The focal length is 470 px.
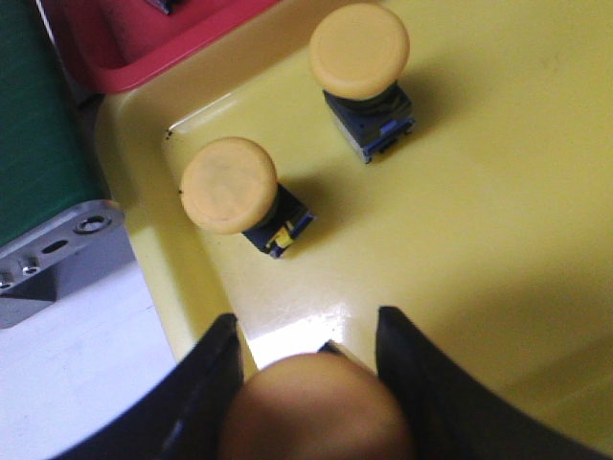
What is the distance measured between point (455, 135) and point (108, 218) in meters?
0.172

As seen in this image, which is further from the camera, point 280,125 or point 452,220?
point 280,125

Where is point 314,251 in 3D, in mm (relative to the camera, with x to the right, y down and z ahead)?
(6, 17, 243)

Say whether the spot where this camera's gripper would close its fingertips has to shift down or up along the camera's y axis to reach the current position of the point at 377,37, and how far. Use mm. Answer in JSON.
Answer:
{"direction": "up", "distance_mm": 101}

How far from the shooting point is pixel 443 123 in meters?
0.245

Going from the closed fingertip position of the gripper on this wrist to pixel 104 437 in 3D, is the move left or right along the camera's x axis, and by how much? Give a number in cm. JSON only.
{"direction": "left", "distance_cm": 3.1}

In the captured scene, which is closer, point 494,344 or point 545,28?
point 494,344

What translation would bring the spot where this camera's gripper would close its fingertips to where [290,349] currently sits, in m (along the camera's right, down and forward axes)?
(-0.009, 0.033, 0.119)

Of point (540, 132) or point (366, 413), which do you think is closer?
point (366, 413)

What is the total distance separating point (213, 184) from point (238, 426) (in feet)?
0.343

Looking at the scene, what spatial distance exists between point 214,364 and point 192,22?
25.2 centimetres

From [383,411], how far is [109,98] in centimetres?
22.7

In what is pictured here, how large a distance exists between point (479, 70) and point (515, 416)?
215 mm

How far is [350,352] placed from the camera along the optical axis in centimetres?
22.6

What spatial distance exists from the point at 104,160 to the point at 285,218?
0.107m

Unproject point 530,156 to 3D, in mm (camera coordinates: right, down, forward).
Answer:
(110, -30, 231)

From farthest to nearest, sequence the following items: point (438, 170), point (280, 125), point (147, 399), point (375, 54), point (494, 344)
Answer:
point (280, 125)
point (438, 170)
point (494, 344)
point (375, 54)
point (147, 399)

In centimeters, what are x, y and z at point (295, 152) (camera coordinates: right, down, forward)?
(-0.4, -3.6, 25.8)

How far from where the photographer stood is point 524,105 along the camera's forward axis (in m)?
0.238

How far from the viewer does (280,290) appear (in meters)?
0.243

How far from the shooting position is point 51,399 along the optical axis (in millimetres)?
260

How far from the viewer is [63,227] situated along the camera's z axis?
19.9 cm

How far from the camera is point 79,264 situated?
0.273 m

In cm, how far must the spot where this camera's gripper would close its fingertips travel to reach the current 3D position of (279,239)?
9.8

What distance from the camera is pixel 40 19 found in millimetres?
241

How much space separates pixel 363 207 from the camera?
243 mm

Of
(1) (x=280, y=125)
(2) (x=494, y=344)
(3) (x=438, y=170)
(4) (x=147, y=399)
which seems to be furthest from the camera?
(1) (x=280, y=125)
